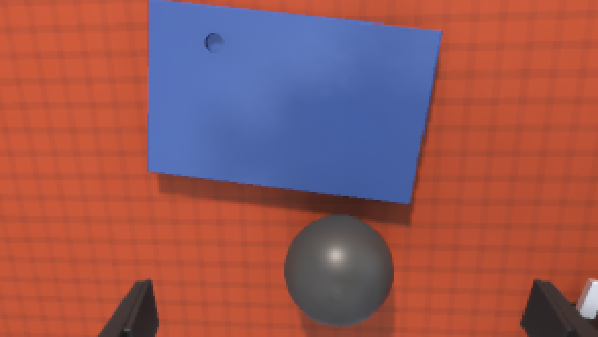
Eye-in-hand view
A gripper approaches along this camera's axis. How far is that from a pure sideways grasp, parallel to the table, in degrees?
roughly 75°
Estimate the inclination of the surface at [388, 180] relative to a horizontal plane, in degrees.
roughly 0°
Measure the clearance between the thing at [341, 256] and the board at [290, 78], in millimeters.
roughly 7 millimeters
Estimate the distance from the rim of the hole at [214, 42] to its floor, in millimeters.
roughly 3 millimeters
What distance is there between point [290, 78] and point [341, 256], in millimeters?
roughly 68 millimeters
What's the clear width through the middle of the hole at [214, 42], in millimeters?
roughly 7 millimeters
